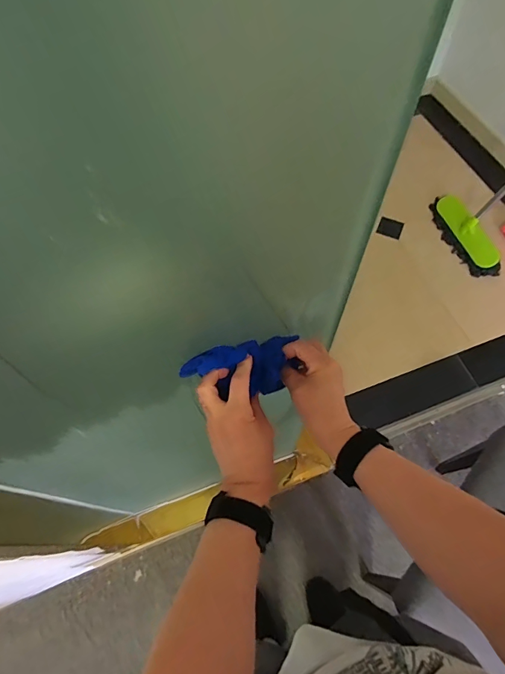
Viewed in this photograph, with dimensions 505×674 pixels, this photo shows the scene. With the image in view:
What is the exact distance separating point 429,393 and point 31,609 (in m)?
1.395

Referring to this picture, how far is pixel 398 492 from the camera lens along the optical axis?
14.70 inches

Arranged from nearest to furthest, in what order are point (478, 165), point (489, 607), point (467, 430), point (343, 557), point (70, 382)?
point (489, 607)
point (70, 382)
point (343, 557)
point (467, 430)
point (478, 165)

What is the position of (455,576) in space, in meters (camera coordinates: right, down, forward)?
(0.166, 0.195, 0.329)

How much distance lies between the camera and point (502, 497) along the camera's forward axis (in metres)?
0.891

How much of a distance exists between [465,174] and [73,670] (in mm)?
2253

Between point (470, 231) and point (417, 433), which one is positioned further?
point (470, 231)

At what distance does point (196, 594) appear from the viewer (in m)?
0.324

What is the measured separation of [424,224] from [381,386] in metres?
0.702

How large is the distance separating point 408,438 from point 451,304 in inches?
20.69

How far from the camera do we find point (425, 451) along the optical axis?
1313mm

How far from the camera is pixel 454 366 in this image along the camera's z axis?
141.9 cm

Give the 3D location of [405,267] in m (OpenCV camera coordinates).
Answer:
(0.580, -0.261, 1.522)

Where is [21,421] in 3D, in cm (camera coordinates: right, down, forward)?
(-37.3, 13.6, 64.9)

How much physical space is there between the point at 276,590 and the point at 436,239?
1384 millimetres

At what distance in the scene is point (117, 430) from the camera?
2.554 ft

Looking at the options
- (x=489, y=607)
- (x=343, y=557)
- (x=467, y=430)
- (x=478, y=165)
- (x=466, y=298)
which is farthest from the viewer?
(x=478, y=165)

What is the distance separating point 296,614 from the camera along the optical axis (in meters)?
1.117

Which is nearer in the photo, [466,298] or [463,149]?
[466,298]

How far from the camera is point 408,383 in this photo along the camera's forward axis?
1446 mm

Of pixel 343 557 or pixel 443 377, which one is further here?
pixel 443 377

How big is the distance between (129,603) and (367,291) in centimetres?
125.7

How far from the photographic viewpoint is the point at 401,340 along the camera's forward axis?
1454 millimetres
